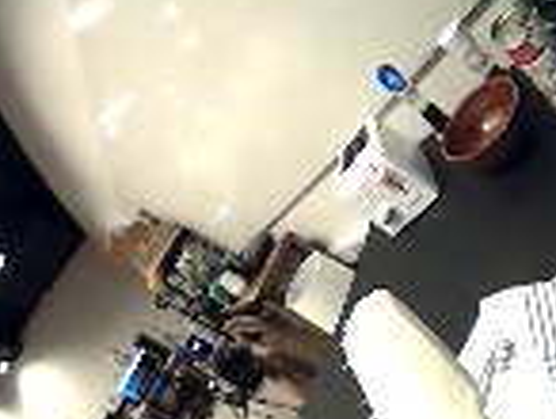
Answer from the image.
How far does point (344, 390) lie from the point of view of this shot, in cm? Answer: 50.1
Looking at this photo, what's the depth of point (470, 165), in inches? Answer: 17.3
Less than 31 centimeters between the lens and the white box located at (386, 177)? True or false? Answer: false
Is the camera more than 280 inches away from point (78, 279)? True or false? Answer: false
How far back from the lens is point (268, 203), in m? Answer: 1.496
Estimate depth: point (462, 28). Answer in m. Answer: 0.436
